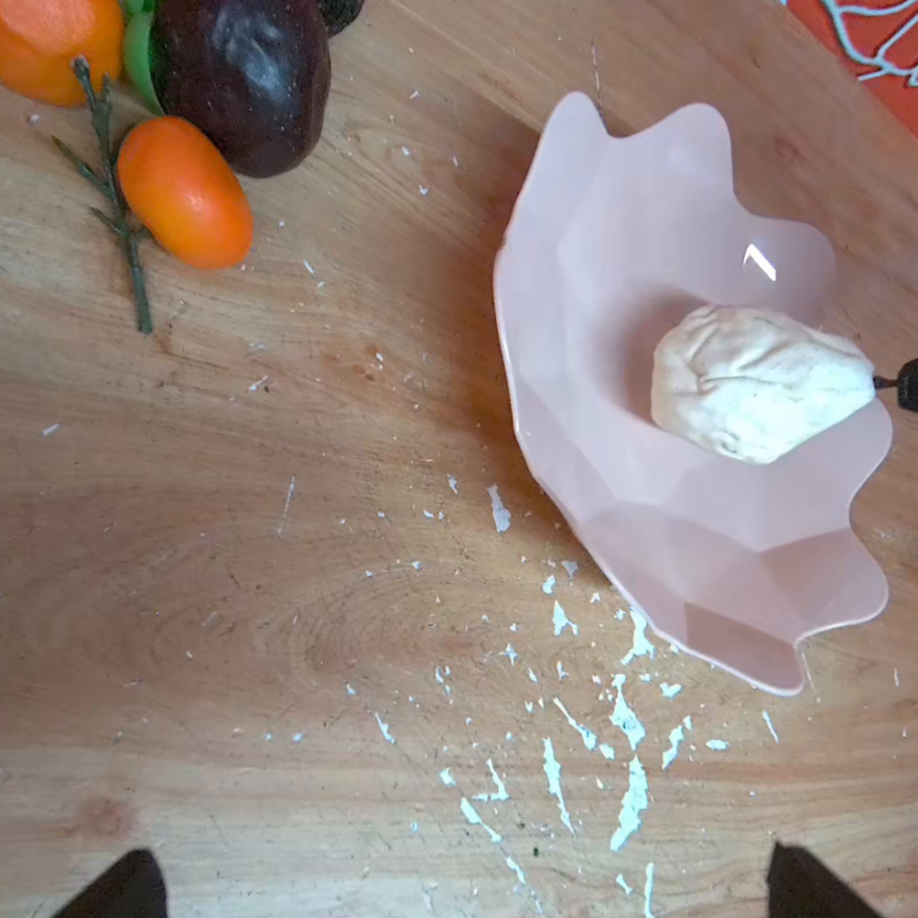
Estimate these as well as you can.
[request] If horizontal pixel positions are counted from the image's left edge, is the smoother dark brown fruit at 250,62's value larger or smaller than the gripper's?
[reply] smaller
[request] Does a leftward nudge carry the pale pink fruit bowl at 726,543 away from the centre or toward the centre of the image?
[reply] toward the centre
